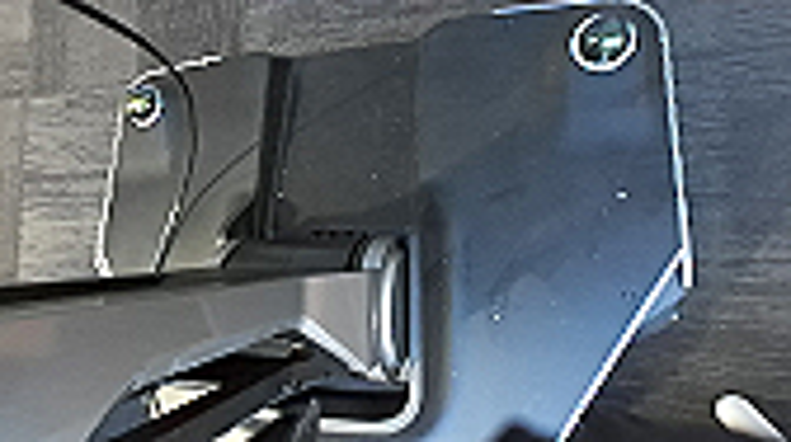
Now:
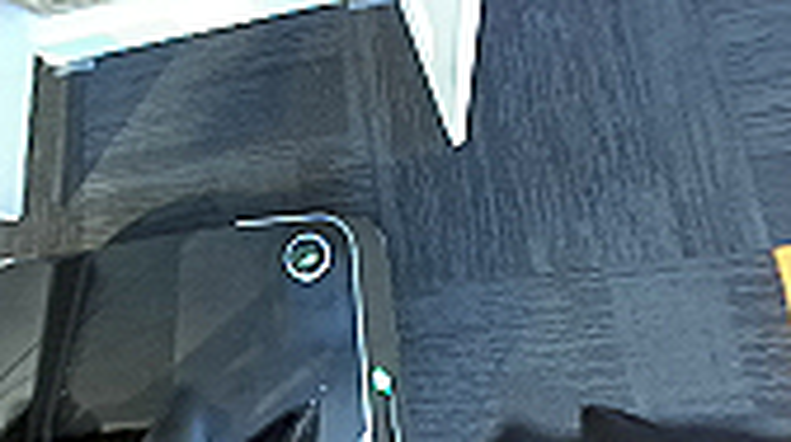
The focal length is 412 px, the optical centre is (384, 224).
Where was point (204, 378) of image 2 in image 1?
[459, 180]
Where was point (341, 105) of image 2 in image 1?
out of view
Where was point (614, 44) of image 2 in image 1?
out of view
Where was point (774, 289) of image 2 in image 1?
out of view
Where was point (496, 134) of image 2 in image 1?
out of view
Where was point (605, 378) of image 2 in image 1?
out of view
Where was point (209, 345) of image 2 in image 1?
[463, 145]
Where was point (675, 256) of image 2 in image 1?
out of view
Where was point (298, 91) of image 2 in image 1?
out of view
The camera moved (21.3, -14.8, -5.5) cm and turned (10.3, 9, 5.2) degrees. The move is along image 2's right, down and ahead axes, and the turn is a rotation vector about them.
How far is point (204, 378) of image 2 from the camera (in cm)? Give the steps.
In image 1: (459, 180)
Lens distortion: small
With the camera's turn undone = (459, 180) rotated by (-10.3, -9, -5.2) degrees = (392, 251)
Shift in x = 392 - 204 = 188 px
Pixels from centre = 392 - 384 = 8 px
Depth = (focal length * move right - pixels from centre * move ahead) / shift = (412 * 21.3 - 8 * (-5.5)) / 188 = (8775.6 - (-44)) / 188 = 8819.6 / 188 = 46.9 cm
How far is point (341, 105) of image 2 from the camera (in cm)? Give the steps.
In image 1: out of view, so can't triangulate
Depth by eye ≈ 79.9 cm
